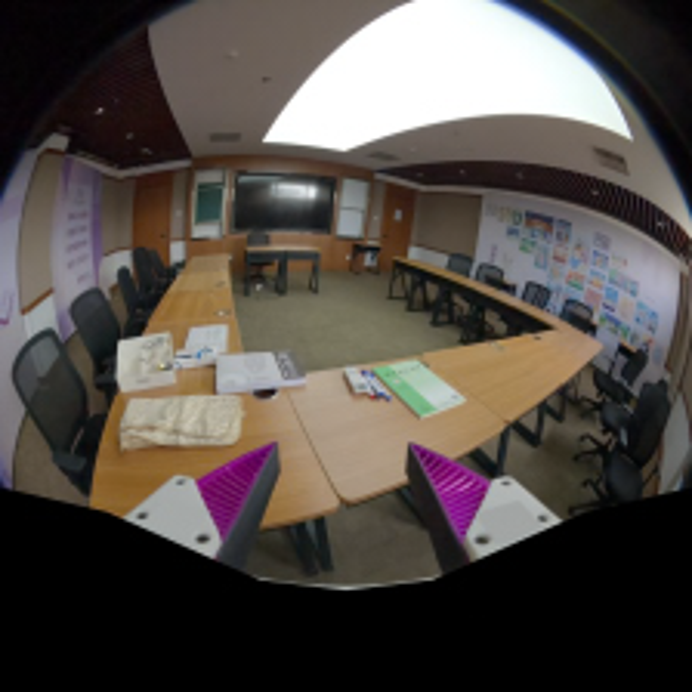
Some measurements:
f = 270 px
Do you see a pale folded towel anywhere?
yes
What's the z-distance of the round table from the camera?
This photo doesn't show any round table.
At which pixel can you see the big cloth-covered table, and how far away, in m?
The camera can't see the big cloth-covered table from here.
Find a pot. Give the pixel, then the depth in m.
I can't find the pot in this picture.
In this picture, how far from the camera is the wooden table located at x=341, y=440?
0.65 m
